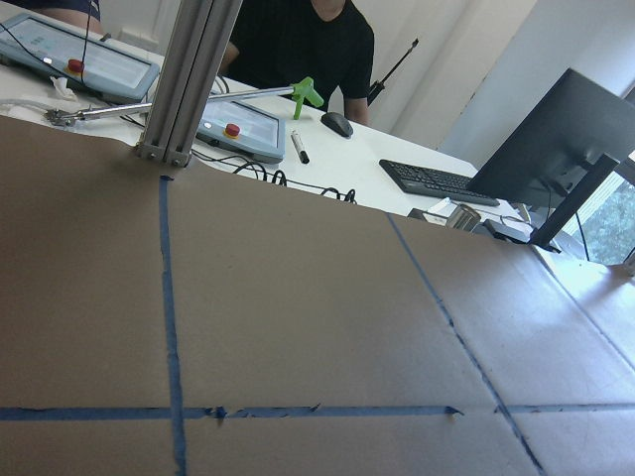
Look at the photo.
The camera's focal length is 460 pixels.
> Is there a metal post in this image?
yes
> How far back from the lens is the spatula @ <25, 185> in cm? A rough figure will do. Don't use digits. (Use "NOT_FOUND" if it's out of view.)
NOT_FOUND
